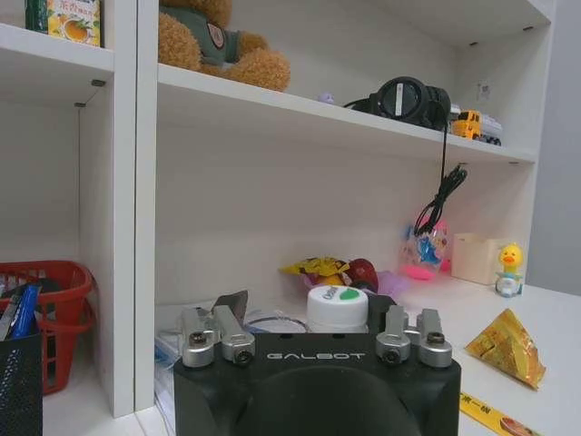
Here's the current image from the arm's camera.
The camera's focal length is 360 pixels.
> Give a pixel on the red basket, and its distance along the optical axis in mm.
(54, 313), 362 millimetres
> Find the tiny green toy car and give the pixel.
I'd need a view that shows the tiny green toy car, and this one doesn't.
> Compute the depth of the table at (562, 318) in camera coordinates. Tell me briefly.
686 millimetres or so.
